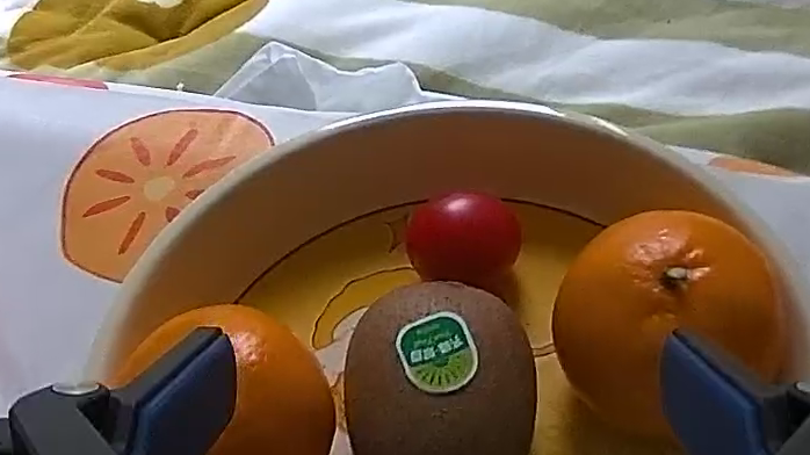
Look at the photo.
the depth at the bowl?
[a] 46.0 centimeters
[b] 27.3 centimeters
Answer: b
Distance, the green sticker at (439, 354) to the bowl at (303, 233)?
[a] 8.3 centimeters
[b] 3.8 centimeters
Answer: a
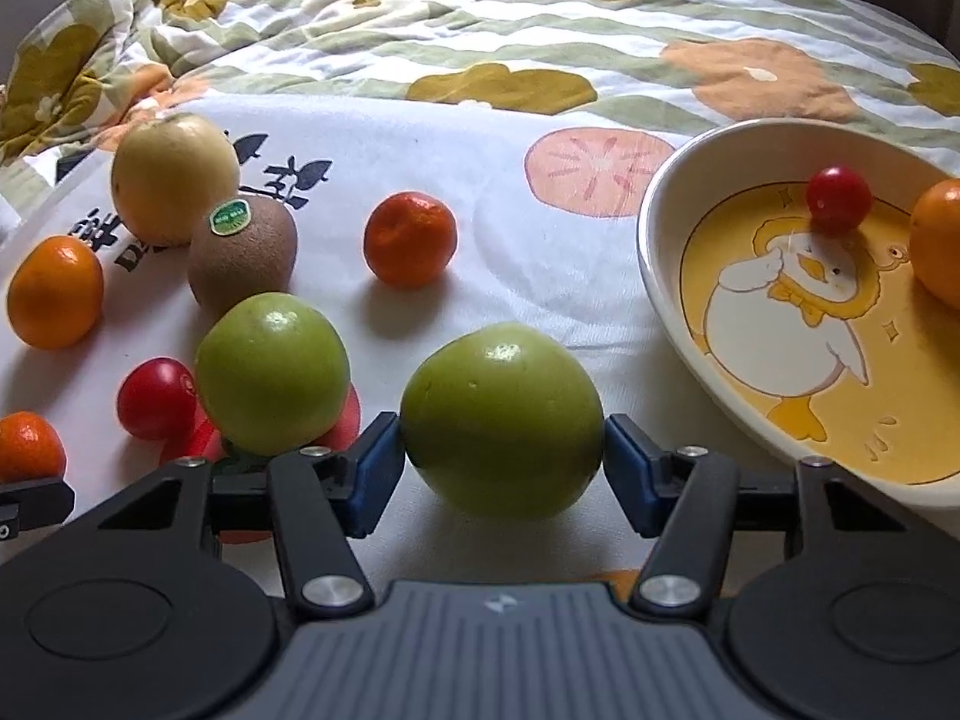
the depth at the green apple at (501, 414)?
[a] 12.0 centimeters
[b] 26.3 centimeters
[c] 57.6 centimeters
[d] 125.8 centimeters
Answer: a
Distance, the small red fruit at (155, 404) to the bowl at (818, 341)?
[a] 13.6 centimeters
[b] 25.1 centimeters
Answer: b
